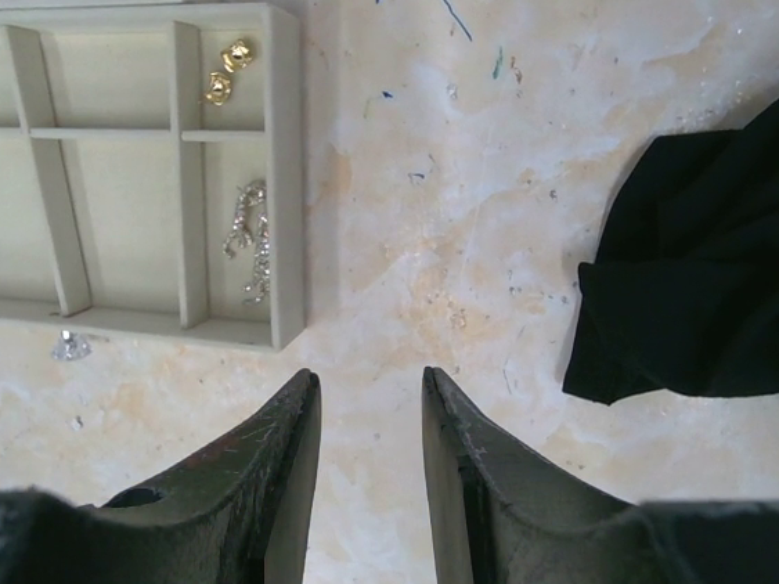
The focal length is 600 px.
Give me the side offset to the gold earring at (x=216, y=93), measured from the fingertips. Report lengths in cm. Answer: 6.7 cm left
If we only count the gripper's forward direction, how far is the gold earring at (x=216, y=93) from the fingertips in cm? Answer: 14.6 cm
